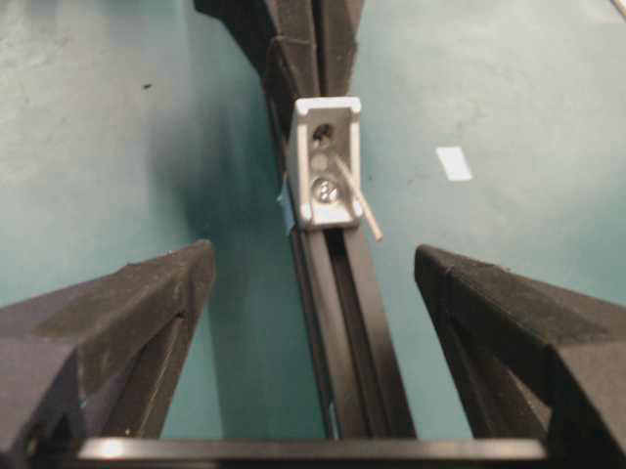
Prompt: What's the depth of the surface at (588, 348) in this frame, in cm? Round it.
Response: I'd say 9 cm.

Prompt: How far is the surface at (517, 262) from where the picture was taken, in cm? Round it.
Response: That's 24 cm.

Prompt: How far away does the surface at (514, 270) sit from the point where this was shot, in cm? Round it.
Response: Approximately 23 cm.

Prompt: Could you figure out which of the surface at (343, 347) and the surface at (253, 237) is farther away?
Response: The surface at (253, 237) is the farther one.

